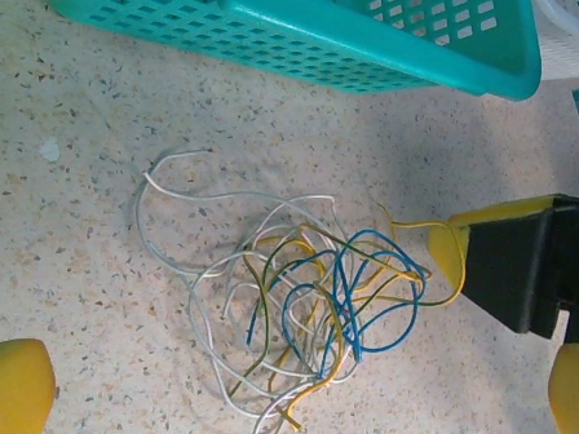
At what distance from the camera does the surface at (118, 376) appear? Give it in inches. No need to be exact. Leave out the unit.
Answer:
8
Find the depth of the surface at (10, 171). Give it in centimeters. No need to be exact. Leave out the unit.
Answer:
19
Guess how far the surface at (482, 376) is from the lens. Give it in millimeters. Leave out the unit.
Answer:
364
